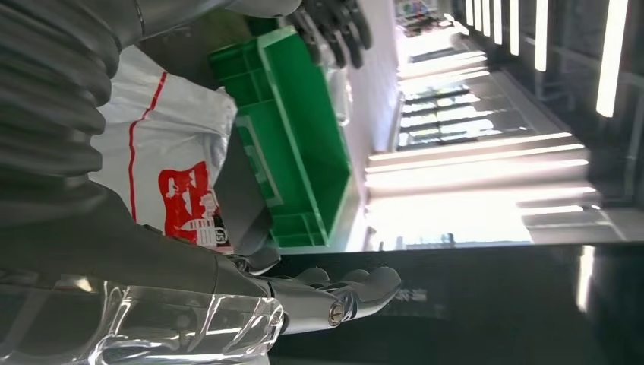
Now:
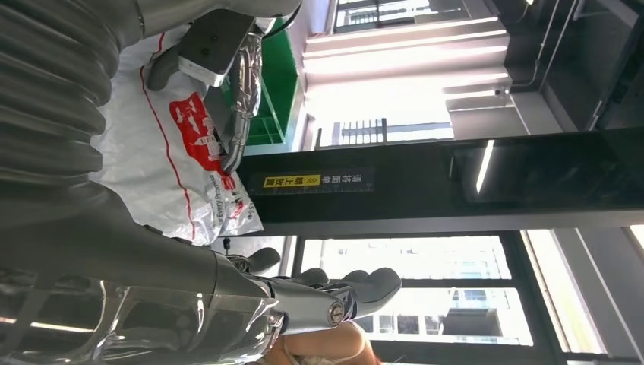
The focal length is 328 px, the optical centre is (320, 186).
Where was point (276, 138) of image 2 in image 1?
[318, 239]
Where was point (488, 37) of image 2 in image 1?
[563, 151]
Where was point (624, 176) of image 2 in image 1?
out of view
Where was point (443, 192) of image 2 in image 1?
[579, 330]
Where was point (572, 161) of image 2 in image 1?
out of view
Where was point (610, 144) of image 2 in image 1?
out of view
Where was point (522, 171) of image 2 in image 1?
out of view
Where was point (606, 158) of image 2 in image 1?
out of view
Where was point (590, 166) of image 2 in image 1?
out of view
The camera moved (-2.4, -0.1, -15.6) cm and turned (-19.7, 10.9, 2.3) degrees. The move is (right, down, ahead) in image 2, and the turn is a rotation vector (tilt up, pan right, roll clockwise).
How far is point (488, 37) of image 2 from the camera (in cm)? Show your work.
In image 1: (563, 151)
Lens distortion: small
Without the rotation = (563, 151) rotated by (19.7, -10.9, -2.3) degrees = (492, 30)
Disparity in y = 30 - 37 = -7 px, too small to triangulate
Depth ≈ 426.9 cm
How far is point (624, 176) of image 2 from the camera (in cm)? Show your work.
In image 1: out of view, so can't triangulate
Depth ≈ 42.1 cm
